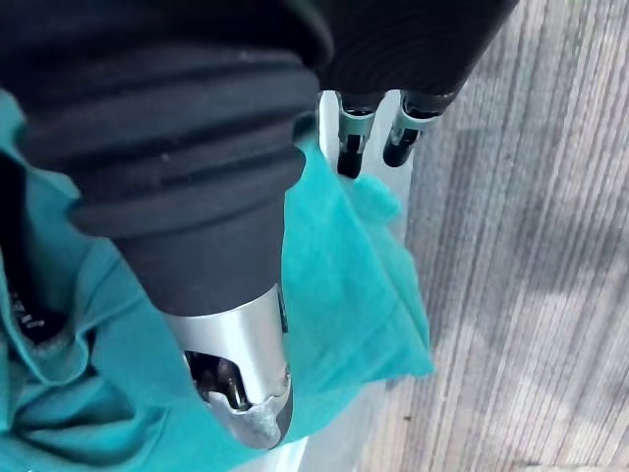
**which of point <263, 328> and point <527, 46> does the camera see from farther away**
Point <527, 46>.

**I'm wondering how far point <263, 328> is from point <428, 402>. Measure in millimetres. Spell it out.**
Three hundred seventy millimetres.

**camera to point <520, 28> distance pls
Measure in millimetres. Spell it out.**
Two hundred twenty-seven millimetres.

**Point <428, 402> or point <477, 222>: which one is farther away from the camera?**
Point <428, 402>.

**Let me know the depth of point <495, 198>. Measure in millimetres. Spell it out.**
Two hundred sixty-four millimetres.

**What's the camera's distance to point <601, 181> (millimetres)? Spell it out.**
Two hundred twenty-seven millimetres.

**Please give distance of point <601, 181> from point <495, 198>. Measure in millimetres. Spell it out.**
Seventy-one millimetres.

